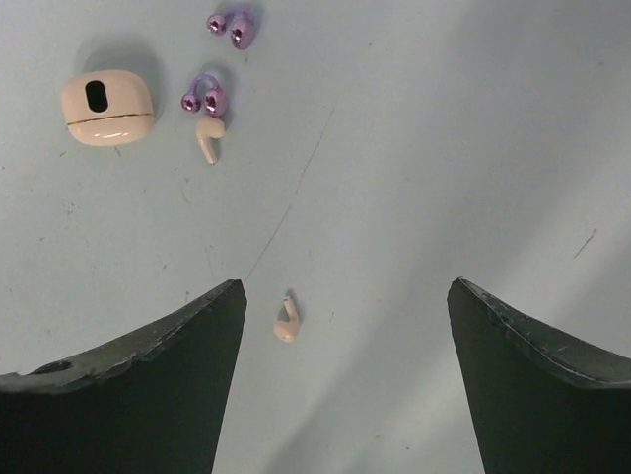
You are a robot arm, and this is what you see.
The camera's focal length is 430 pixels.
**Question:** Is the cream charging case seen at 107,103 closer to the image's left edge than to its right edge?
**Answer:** yes

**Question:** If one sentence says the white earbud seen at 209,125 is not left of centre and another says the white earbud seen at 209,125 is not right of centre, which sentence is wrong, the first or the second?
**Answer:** the first

